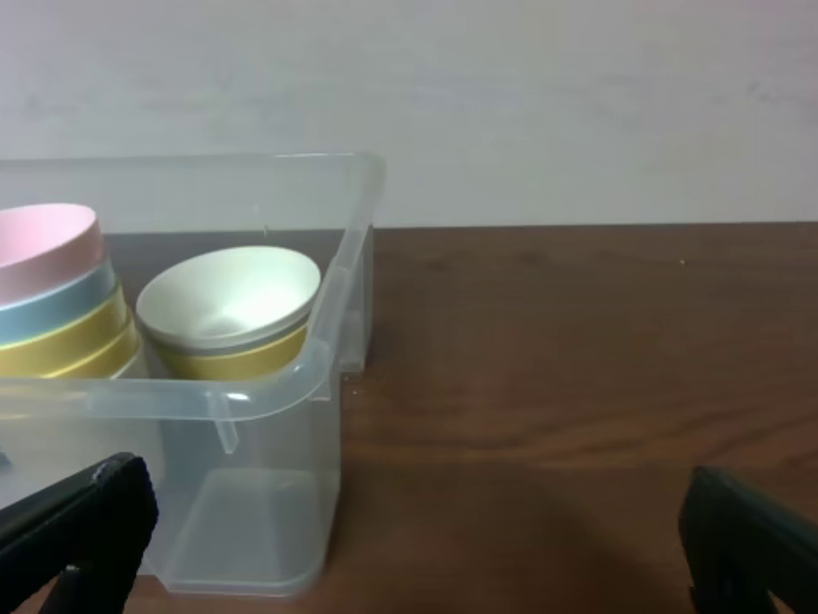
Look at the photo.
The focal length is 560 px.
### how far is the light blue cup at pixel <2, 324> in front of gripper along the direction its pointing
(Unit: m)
0.115

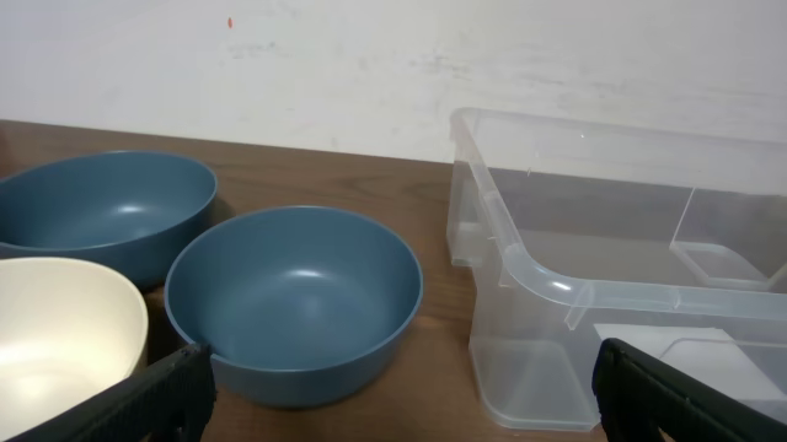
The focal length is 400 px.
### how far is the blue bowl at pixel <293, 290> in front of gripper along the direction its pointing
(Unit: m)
0.211

